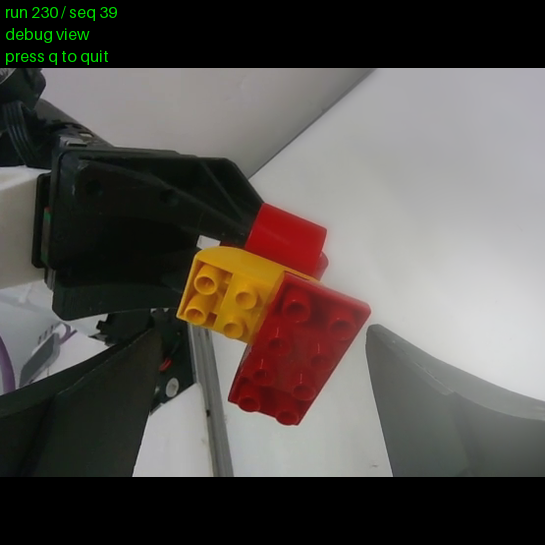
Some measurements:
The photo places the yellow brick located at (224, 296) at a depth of 6 in.
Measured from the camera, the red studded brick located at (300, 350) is 5 in away.
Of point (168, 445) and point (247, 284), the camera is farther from point (168, 445).
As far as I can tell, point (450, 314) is 15 in from the camera.
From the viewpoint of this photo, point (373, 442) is 15 in away.
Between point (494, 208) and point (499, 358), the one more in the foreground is point (499, 358).
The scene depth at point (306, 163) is 26 in.
